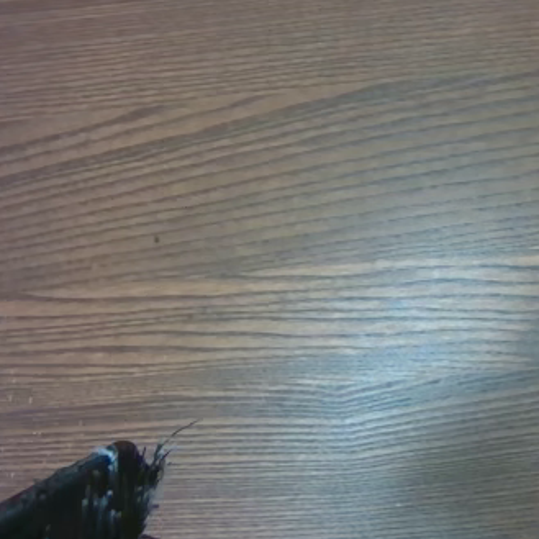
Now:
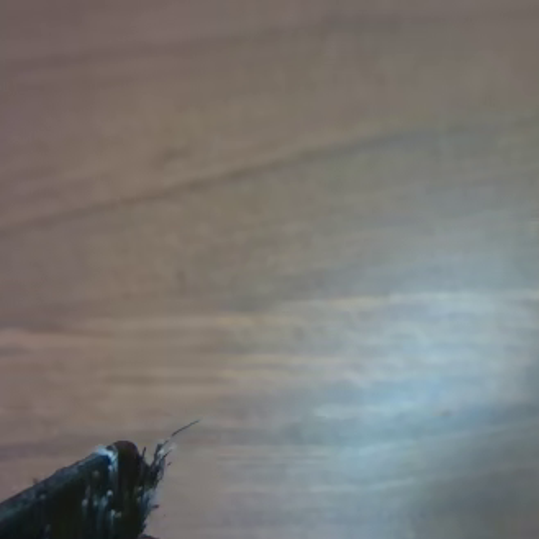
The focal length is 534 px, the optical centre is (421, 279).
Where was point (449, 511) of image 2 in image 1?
[438, 480]
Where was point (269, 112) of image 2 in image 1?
[246, 63]
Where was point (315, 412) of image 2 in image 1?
[299, 380]
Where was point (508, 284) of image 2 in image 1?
[500, 247]
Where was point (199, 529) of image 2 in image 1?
[180, 500]
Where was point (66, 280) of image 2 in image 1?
[33, 244]
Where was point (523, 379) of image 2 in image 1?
[515, 345]
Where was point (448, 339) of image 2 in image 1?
[437, 305]
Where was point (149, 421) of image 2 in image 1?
[126, 390]
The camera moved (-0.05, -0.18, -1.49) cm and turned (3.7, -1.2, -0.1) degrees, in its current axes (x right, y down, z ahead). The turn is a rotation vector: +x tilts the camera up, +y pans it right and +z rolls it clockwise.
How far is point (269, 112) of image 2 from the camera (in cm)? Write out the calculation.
Same point in image 1: (246, 63)
Lens distortion: small
With the camera's turn undone = (246, 63) rotated by (-3.7, 1.2, 0.1) degrees = (263, 103)
Shift in y = 103 - 112 = -9 px, too small to triangulate
Depth by eye ≈ 38.1 cm
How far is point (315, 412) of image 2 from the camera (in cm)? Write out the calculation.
Same point in image 1: (299, 380)
Lens distortion: small
With the camera's turn undone = (299, 380) rotated by (-3.7, 1.2, 0.1) degrees = (309, 415)
Shift in x = 309 - 315 = -6 px, too small to triangulate
Depth by eye ≈ 32.7 cm
